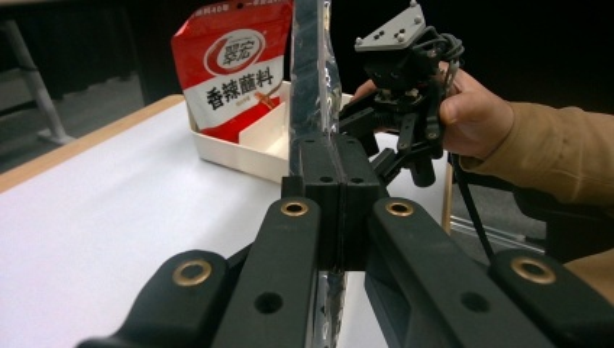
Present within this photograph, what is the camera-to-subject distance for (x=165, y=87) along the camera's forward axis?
1396mm

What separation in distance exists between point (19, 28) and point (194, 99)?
212.4 centimetres

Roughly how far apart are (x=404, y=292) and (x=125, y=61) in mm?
2869

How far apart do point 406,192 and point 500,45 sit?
2.054ft

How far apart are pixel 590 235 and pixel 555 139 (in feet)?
0.60

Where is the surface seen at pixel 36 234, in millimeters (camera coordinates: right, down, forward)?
(-286, 64, 331)

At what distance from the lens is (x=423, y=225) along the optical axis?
70 millimetres

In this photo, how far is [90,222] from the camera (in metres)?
0.35

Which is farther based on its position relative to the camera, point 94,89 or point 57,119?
point 94,89

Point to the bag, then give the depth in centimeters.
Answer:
(313, 71), 13.0 centimeters

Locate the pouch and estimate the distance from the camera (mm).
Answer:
[235,68], 412 mm

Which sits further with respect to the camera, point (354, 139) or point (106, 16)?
point (106, 16)

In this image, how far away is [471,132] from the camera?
0.31 m

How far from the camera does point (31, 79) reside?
145.2 cm

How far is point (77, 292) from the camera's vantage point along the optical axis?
279mm

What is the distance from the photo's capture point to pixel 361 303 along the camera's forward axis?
292 mm

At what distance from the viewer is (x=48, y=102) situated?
1.55 m

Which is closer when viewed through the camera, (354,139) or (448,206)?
(354,139)

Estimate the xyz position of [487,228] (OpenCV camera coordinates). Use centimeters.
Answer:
(79.2, 23.7, 137.3)
